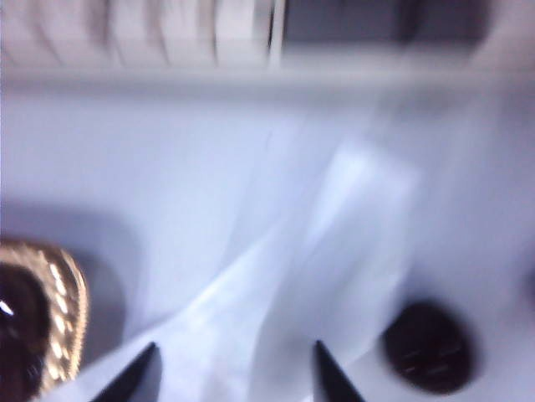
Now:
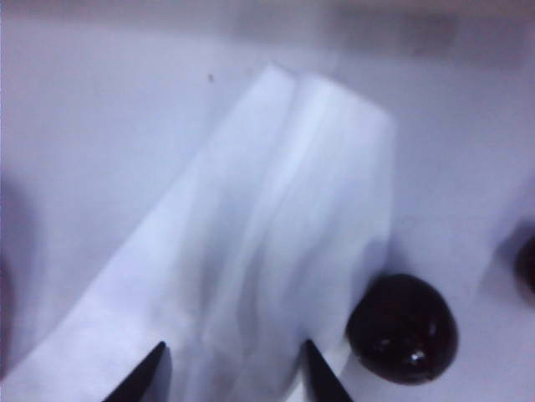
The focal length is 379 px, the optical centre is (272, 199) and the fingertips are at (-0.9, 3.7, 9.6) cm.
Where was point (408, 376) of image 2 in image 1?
[429, 385]
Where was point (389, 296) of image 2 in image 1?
[414, 317]
